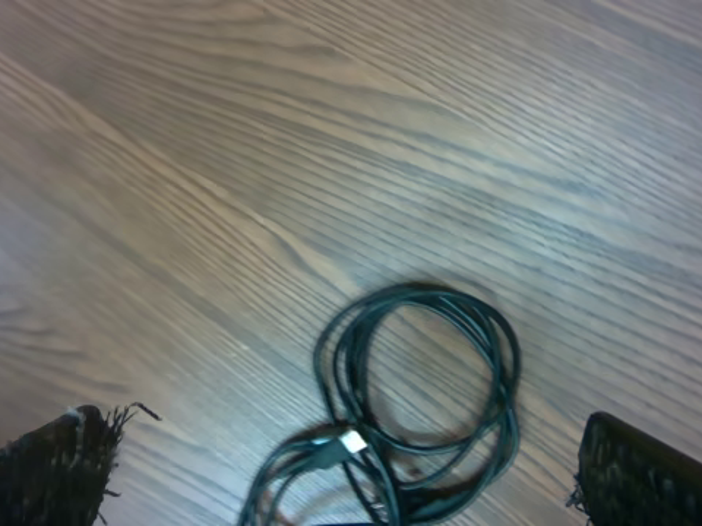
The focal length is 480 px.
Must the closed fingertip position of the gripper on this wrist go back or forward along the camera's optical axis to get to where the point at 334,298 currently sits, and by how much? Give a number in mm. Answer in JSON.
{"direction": "forward", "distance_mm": 220}

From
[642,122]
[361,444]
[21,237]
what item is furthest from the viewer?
[21,237]

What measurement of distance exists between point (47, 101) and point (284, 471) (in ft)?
1.084

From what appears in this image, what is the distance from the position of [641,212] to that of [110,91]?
1.211 ft

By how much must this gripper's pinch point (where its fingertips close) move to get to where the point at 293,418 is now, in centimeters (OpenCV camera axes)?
(-4.0, 7.2, 22.9)

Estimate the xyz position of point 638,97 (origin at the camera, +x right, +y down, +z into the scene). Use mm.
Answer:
(166, -96, 270)

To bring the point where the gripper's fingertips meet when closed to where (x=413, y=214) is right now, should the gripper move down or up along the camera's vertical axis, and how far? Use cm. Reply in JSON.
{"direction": "up", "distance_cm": 6.6}

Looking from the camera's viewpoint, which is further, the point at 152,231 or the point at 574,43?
the point at 152,231

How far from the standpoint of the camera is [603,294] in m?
0.277

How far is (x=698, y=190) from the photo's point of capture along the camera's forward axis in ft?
0.867

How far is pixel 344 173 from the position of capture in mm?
311

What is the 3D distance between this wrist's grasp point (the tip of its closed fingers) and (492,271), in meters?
0.216

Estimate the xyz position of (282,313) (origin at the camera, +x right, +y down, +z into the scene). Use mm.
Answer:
(-46, 34, 323)

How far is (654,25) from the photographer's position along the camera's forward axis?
26.8cm

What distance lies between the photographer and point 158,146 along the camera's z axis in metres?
0.343

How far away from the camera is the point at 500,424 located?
29.1 centimetres

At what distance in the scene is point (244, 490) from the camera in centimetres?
33.4

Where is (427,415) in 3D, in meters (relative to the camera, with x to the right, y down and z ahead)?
(0.049, 0.097, 0.302)

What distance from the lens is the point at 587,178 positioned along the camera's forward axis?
278 mm

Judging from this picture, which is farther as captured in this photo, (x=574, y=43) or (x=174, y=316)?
(x=174, y=316)

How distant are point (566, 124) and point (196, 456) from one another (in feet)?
1.091

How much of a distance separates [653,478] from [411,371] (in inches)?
9.24

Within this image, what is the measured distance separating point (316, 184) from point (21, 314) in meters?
0.265

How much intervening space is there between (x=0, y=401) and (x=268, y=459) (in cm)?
23.5

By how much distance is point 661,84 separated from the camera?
267 millimetres

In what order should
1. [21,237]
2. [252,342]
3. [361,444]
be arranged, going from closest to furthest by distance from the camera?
[361,444] < [252,342] < [21,237]

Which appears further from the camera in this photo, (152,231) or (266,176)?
(152,231)
